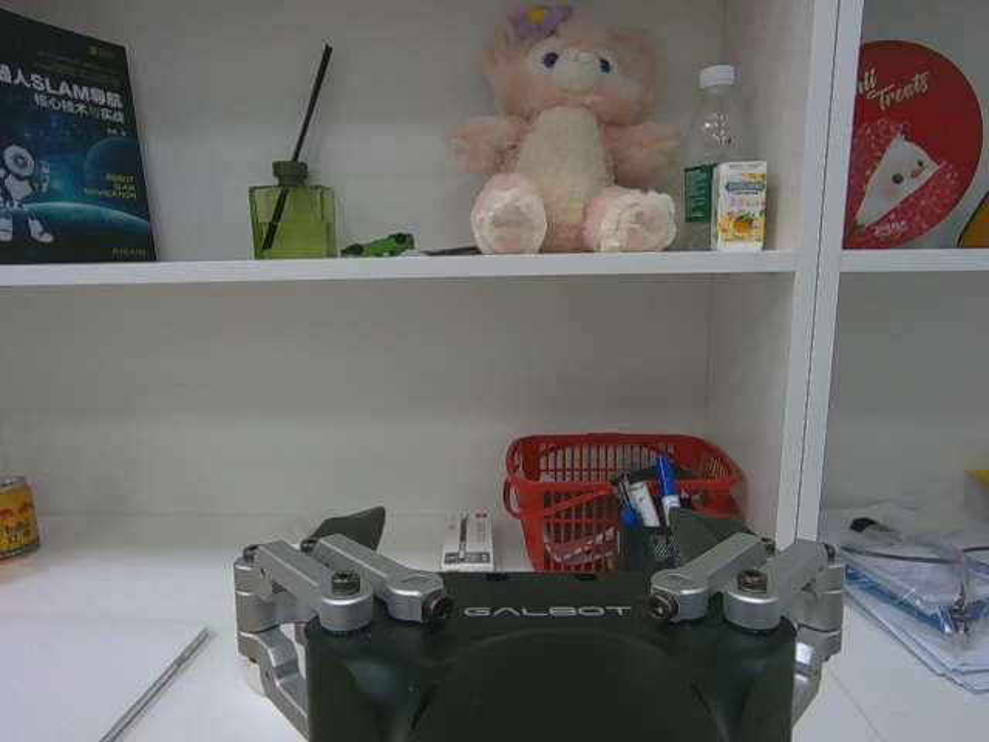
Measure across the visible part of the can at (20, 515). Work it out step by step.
Real size ≈ 9.4 cm
Endpoints: (20, 476), (20, 554)
Apparent size = 554 - 476 = 78 px
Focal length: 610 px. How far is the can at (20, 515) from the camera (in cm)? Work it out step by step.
Depth = focal length * real size / apparent size = 610 * 9.4 / 78 = 73.5 cm
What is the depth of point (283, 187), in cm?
71.7
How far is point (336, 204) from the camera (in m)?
0.76
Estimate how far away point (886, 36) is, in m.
0.69
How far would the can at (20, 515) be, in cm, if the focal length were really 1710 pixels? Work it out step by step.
Depth = focal length * real size / apparent size = 1710 * 9.4 / 78 = 206.1 cm
